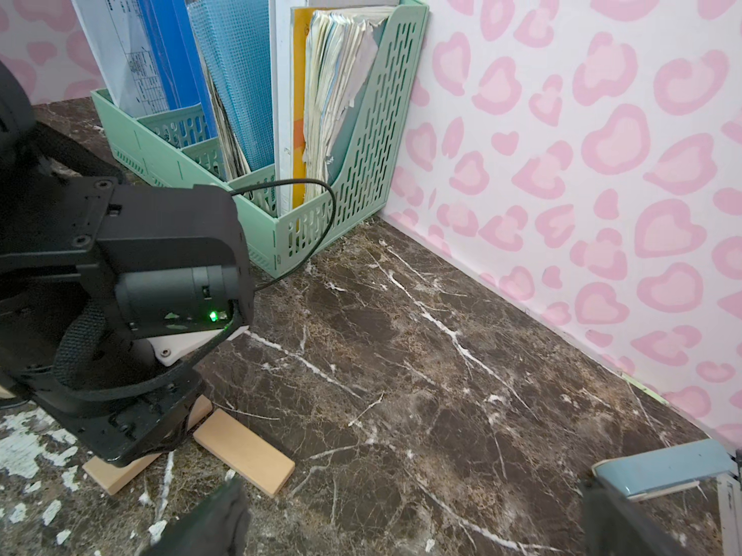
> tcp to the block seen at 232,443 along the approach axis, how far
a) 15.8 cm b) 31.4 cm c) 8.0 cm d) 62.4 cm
a) 15.8 cm
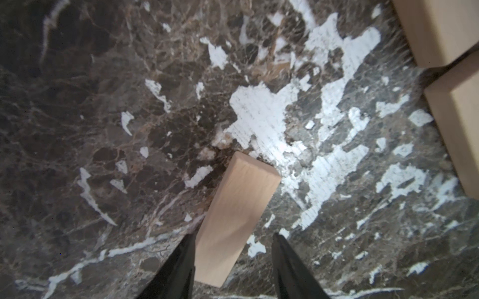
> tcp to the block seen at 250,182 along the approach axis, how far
1.4 cm
